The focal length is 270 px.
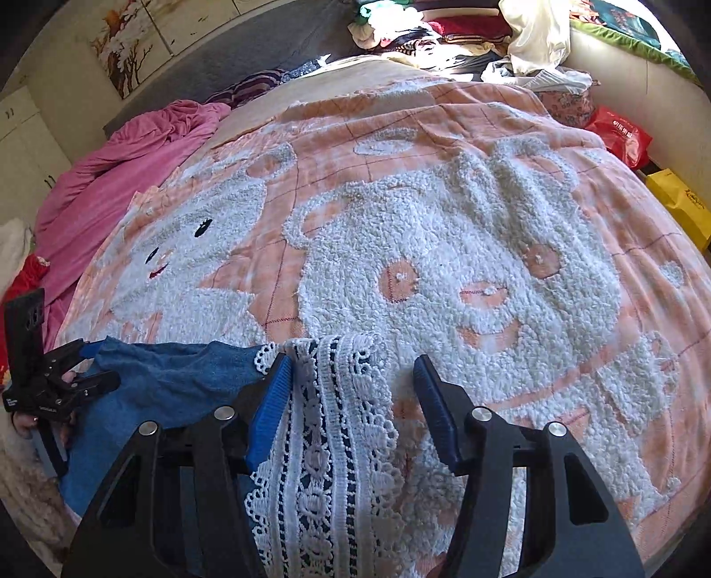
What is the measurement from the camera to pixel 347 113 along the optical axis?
36.6cm

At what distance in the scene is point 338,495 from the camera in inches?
3.49

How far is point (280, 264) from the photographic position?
0.633ft

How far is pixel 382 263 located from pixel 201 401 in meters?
0.127

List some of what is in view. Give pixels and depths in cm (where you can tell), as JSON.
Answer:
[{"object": "denim", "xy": [169, 391], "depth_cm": 12.5}, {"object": "pink sheet", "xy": [133, 155]}, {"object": "lace hem", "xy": [329, 444]}]

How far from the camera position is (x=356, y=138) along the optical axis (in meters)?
0.287

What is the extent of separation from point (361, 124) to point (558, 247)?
262 mm

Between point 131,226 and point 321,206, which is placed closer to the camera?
point 321,206

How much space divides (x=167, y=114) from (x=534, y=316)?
4.472 ft

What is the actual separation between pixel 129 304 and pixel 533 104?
1.902 feet

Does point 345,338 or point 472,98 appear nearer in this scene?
point 345,338

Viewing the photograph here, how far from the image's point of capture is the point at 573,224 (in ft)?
0.434

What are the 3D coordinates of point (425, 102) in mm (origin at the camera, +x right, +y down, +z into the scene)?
(95, -251, 286)

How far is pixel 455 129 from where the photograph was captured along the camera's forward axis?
23.0 cm

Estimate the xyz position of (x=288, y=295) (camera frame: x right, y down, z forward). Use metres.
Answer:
(-0.041, 0.002, 0.168)

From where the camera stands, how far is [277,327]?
0.511 feet

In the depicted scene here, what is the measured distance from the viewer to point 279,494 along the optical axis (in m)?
0.089

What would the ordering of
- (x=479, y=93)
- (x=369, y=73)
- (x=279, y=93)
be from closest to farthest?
(x=479, y=93) < (x=369, y=73) < (x=279, y=93)
